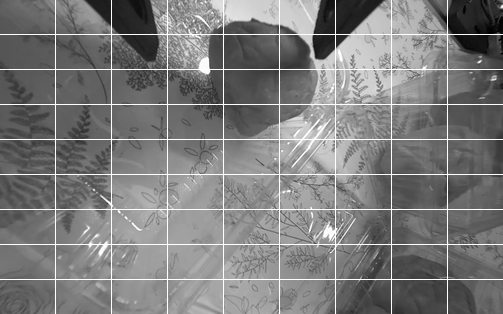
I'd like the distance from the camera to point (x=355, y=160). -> Approx. 0.204 m
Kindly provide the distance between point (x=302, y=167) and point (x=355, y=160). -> Approx. 0.064 m
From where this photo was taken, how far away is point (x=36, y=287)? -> Approx. 0.107 m
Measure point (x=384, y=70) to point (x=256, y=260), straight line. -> Approx. 0.220 m
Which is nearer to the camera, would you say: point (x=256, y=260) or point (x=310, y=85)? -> Point (x=310, y=85)
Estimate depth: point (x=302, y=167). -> Approx. 0.179 m
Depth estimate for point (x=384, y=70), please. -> Approx. 0.216 m
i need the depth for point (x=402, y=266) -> Approx. 0.185 m
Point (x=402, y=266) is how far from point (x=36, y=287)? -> Approx. 0.277 m
